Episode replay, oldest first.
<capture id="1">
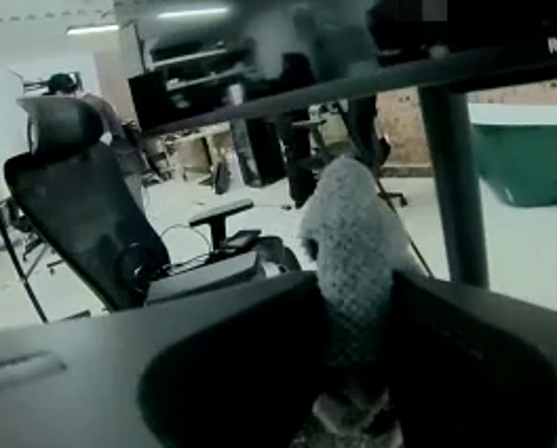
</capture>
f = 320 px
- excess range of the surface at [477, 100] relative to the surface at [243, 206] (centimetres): 83.5
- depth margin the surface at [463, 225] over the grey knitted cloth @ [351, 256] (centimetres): 22.0
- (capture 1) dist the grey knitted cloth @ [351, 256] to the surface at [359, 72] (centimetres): 12.8
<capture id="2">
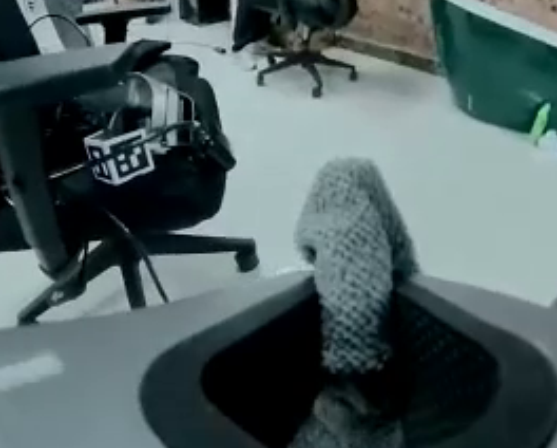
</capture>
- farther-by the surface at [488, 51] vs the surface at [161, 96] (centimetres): 75.4
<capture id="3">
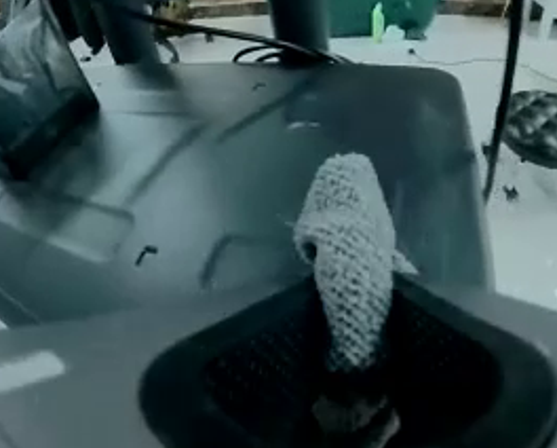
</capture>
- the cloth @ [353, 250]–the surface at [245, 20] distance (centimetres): 273.7
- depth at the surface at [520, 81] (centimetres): 111.9
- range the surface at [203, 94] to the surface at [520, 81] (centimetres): 158.0
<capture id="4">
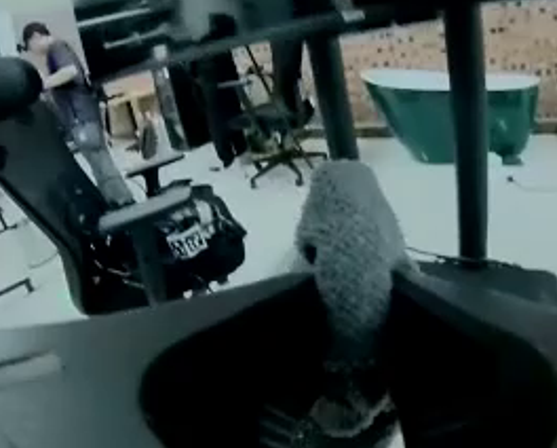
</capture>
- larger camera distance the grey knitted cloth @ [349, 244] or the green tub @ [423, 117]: green tub
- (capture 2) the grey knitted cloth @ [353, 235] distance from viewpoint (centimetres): 9.0
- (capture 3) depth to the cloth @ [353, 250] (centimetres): 8.6
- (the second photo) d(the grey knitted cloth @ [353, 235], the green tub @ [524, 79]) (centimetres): 176.0
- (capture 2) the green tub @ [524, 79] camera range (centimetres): 118.1
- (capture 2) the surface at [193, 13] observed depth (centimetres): 287.4
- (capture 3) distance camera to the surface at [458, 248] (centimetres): 11.9
